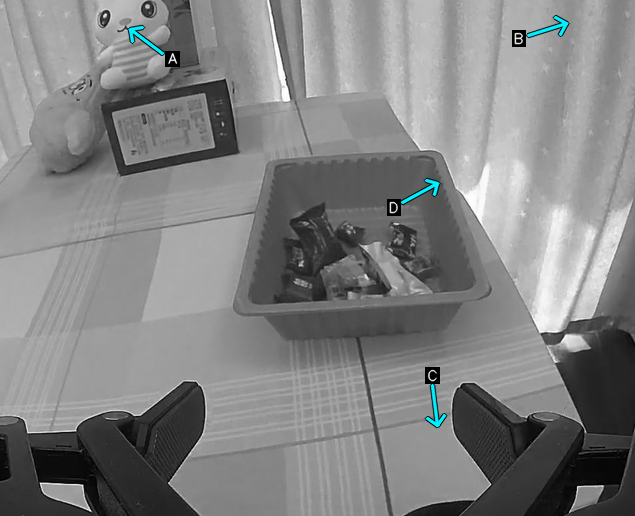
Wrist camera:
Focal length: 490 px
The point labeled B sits 846 mm from the camera.
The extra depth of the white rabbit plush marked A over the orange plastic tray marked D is 119 mm.
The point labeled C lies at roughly 378 mm from the camera.
